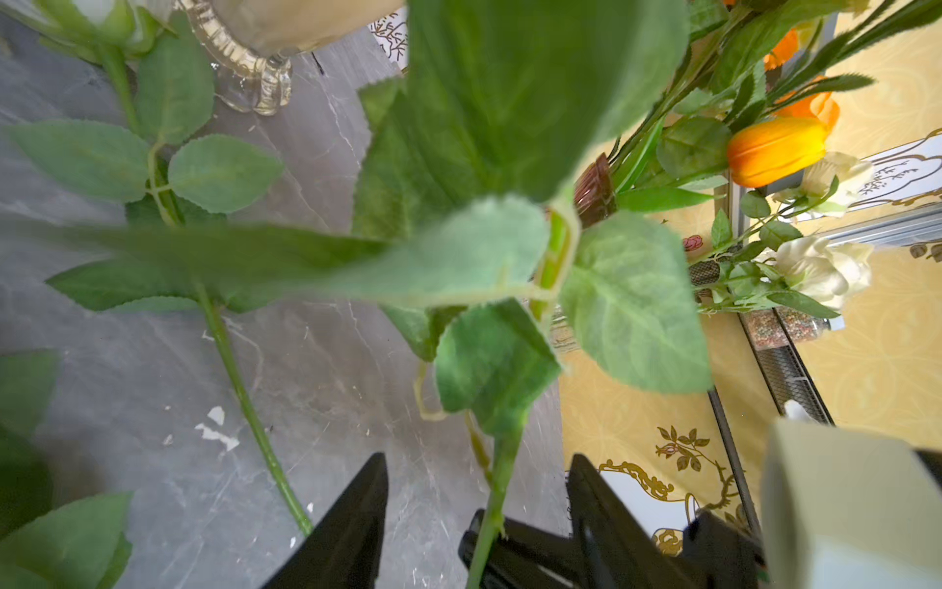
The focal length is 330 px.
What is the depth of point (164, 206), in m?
0.17
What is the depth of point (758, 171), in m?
0.20
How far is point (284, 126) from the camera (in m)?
0.27
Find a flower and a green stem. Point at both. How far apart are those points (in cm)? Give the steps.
Flower: at (780, 146), depth ≈ 18.9 cm
Green stem: at (109, 54), depth ≈ 15.8 cm
Gap across the image ≈ 35.3 cm
Depth gap = 18.9 − 15.8 = 3.1 cm
Total distance = √(gap across the image² + depth gap²) = √(35.3² + 3.1²) = 35.4 cm
